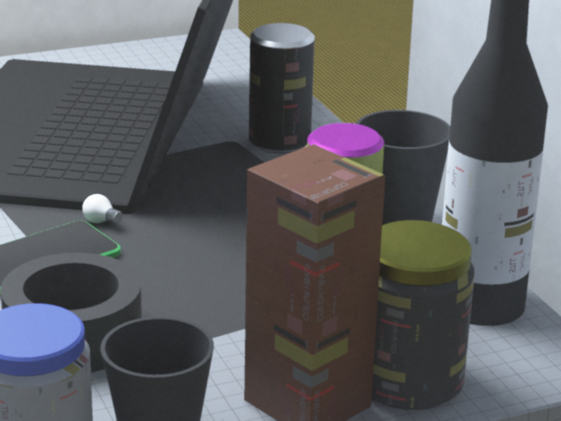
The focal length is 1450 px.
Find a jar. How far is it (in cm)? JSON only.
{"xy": [422, 314], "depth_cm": 105.5}
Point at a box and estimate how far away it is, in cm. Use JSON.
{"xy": [311, 285], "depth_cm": 100.4}
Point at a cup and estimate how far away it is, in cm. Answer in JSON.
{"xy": [410, 165], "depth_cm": 128.7}
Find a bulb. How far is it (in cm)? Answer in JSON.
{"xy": [100, 210], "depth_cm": 134.4}
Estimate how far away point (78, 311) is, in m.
1.12
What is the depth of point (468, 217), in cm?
117.4
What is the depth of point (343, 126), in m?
1.27
